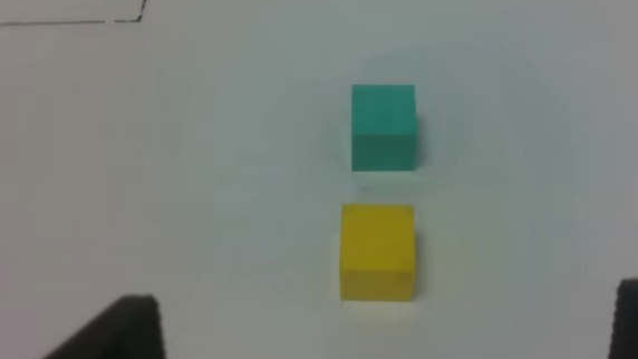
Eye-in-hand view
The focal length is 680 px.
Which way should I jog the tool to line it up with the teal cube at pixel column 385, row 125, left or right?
Right.

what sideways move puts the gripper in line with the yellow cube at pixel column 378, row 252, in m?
Right by 0.014 m.

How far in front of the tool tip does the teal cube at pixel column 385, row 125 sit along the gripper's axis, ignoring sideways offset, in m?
0.286 m.

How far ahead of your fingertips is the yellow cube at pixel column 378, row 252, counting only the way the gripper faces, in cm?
21.1 cm.

